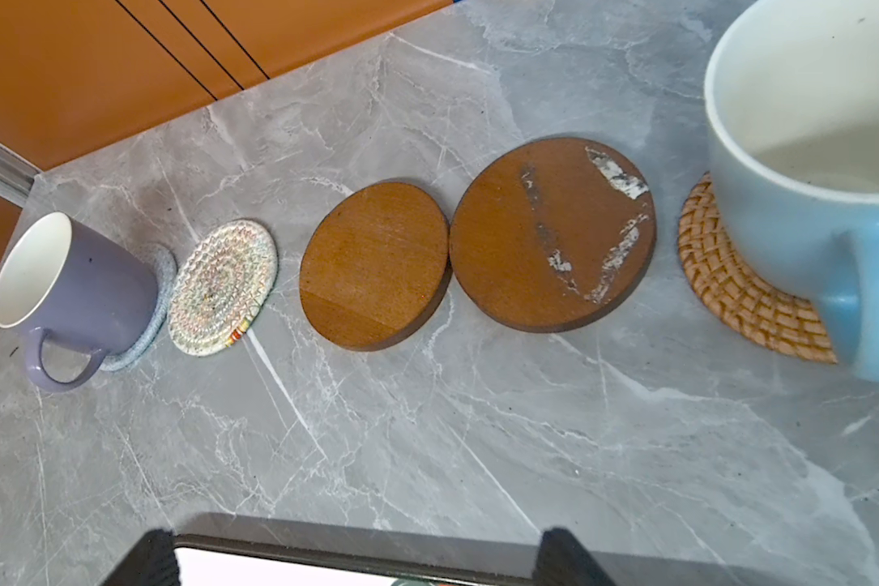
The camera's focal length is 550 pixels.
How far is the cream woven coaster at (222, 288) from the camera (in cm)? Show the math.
True size ≈ 10.9 cm
Edge pixels: (179, 349), (264, 225)
Size in pixels = √((264 − 179)² + (349 − 225)²) = 150 px
Distance = focal length × true size / size in pixels = 550 × 10.9 / 150 = 40.0 cm
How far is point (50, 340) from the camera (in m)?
0.40
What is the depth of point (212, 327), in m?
0.41
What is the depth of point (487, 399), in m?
0.29
